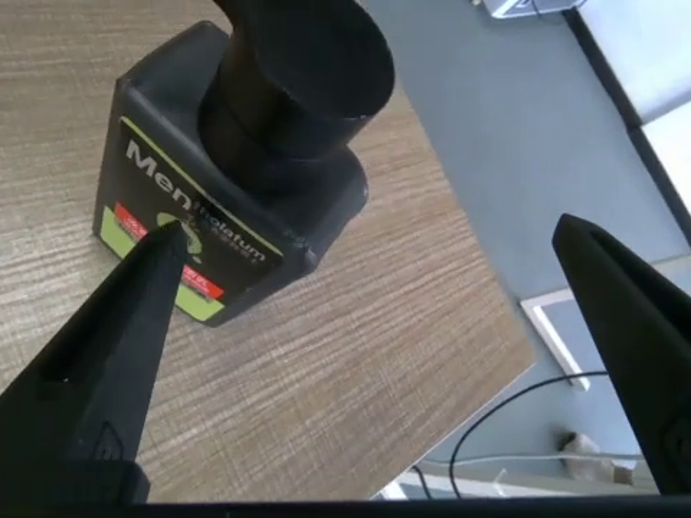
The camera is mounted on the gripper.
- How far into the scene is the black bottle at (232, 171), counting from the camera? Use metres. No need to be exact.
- 0.11 m
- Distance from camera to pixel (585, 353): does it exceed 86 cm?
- yes
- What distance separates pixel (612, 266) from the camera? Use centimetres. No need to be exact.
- 10 cm
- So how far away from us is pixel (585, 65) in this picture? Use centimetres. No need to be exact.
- 270 cm
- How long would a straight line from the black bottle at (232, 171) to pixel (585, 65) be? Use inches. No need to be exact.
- 123 in
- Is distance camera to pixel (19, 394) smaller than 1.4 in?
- no
